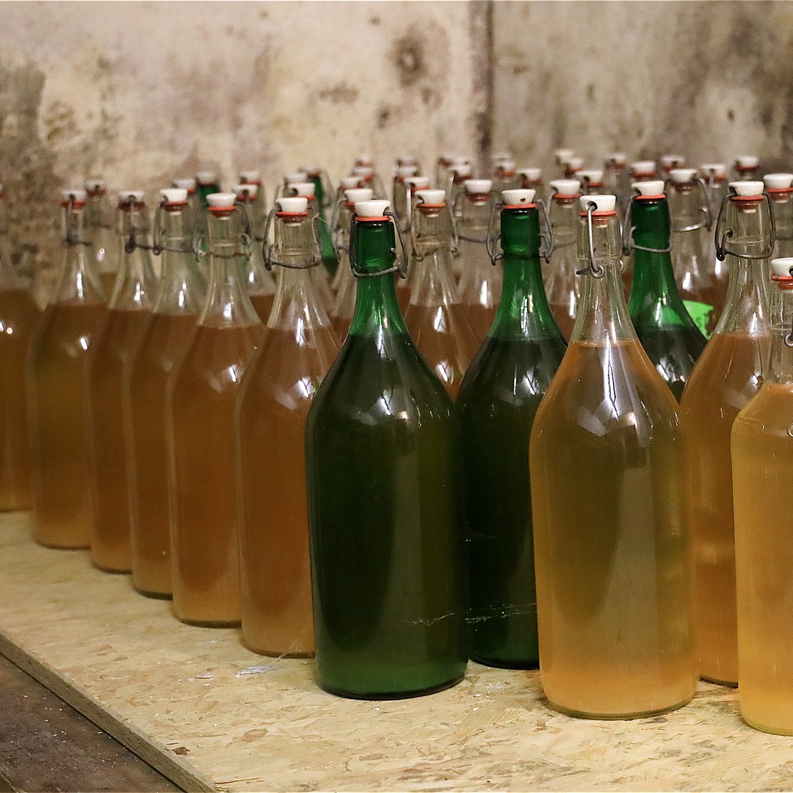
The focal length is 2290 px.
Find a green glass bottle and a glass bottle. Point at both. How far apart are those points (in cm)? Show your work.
Green glass bottle: pixel (385, 497), depth: about 166.7 cm
Glass bottle: pixel (610, 508), depth: about 160.8 cm
Offset across the image: about 16.3 cm
Depth offset = 166.7 - 160.8 = 5.9 cm
Straight-line distance = sqrt(offset across the image^2 + depth offset^2) = sqrt(16.3^2 + 5.9^2) = 17.3 cm
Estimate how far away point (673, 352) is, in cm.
176.9
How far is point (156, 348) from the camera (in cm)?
194.7
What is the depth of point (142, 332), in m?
1.972
